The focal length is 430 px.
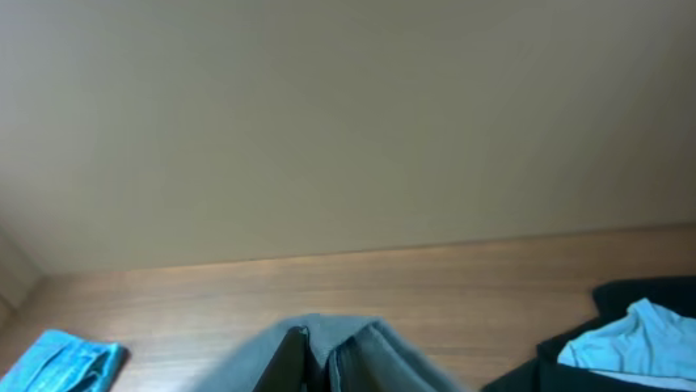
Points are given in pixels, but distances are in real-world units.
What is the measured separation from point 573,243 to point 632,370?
241 millimetres

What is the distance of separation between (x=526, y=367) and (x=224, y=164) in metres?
0.584

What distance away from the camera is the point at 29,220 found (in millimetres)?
928

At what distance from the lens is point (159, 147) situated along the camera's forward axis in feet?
2.468

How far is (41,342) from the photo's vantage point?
84.1 centimetres

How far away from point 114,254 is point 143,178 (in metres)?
0.289

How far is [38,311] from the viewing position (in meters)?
0.968

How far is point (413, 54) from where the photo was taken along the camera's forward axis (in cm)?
60.2

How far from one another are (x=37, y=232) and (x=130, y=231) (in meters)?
0.257

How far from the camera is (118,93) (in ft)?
2.243

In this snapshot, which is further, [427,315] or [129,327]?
[129,327]

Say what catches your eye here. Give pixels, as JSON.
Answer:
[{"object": "grey cloth", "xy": [412, 379]}]

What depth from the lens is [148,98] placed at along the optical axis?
68.7cm

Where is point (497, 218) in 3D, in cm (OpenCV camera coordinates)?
(26.8, 4.0, 79.1)

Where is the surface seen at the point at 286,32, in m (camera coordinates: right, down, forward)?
(-0.088, -0.233, 0.595)

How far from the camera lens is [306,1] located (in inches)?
22.29

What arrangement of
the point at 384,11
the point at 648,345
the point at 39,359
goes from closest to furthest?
the point at 384,11, the point at 648,345, the point at 39,359

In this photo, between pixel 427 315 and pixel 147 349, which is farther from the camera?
pixel 147 349
